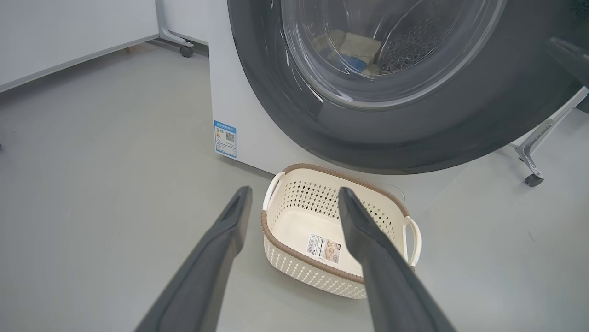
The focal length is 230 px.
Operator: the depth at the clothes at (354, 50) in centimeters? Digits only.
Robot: 48.9
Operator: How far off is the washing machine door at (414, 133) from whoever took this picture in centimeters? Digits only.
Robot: 39.1
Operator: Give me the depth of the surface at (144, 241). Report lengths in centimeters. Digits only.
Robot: 46.6
